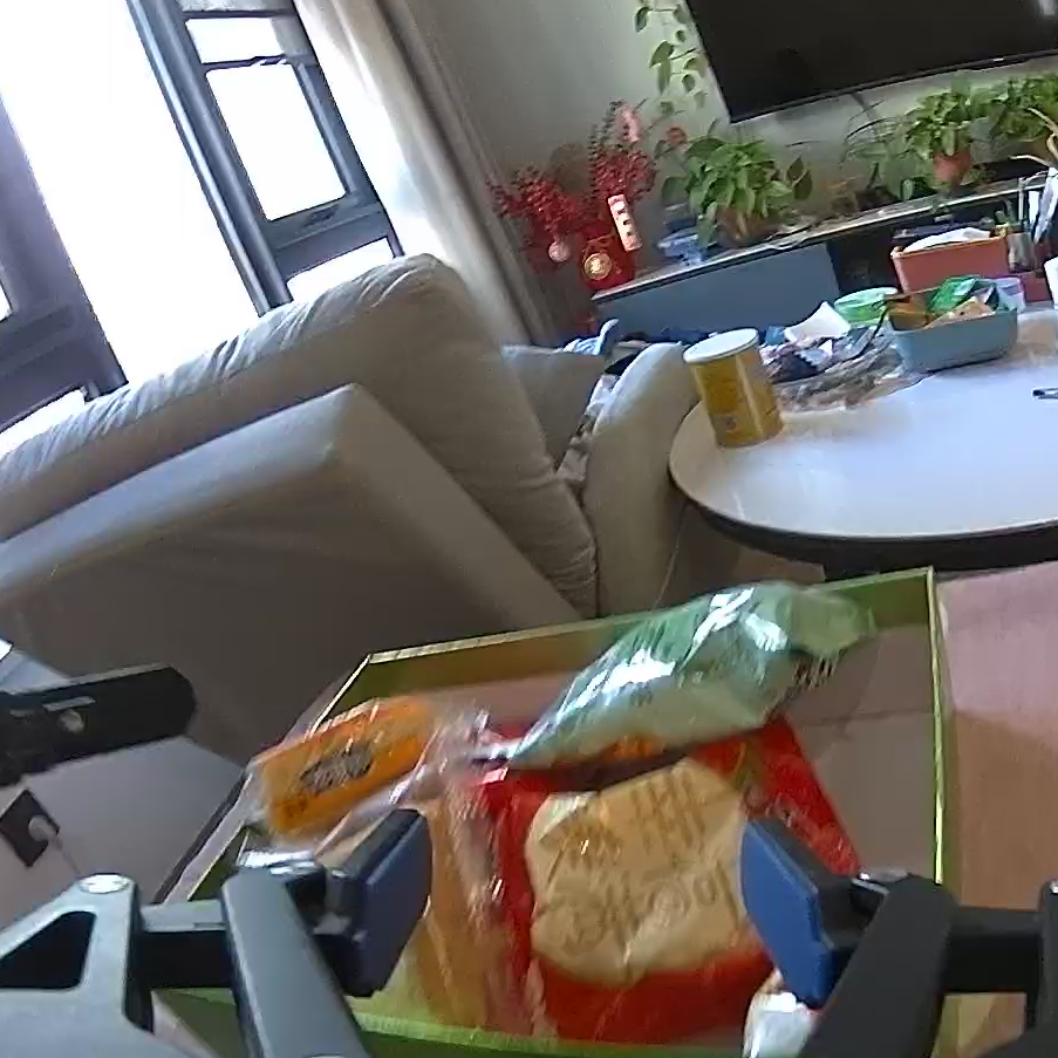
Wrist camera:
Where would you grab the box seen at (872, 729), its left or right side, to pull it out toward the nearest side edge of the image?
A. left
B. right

B

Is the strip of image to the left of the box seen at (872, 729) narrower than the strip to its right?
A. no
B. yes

A

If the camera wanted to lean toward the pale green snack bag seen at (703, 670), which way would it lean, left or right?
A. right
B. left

A

